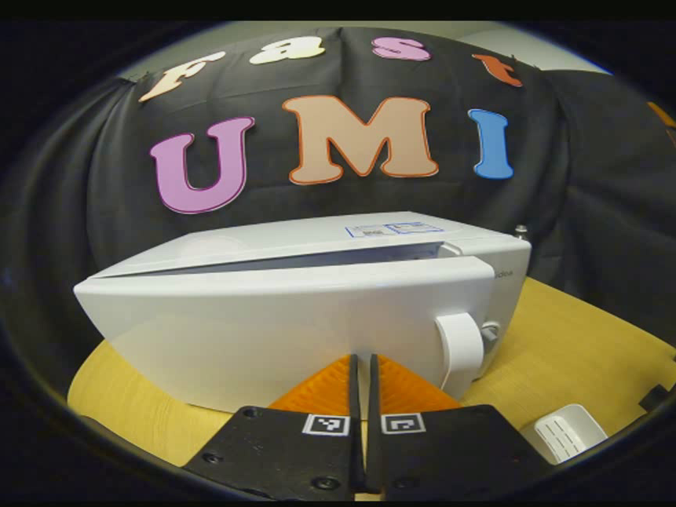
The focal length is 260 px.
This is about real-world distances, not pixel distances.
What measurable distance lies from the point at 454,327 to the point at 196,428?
303 millimetres

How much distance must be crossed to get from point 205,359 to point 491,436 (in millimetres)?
173

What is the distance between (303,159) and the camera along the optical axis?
20.80 inches

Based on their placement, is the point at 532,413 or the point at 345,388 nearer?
the point at 345,388

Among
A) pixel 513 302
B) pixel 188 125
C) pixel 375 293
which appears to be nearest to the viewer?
pixel 375 293

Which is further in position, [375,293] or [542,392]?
[542,392]

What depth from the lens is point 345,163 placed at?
54.2 centimetres

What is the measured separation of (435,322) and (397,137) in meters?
0.545

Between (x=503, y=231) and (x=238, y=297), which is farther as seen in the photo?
(x=503, y=231)

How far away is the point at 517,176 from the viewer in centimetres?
54.4

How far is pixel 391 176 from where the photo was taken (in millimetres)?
561

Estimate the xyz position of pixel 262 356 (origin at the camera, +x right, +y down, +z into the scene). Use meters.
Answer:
(-0.049, 0.072, 0.139)

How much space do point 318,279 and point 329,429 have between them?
81mm

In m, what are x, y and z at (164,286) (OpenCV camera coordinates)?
(-0.108, 0.020, 0.126)

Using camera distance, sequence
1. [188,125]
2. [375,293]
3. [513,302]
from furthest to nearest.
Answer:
[188,125] > [513,302] > [375,293]

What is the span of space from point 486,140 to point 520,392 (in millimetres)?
668

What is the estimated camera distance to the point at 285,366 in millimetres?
142

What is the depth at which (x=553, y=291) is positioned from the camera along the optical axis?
42.5 cm

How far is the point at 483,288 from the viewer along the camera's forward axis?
125 mm

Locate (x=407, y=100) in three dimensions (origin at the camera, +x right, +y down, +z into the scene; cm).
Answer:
(15.7, -44.1, 49.9)

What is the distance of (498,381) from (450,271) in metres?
0.250

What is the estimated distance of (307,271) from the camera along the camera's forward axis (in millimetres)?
135

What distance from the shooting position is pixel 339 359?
0.433ft
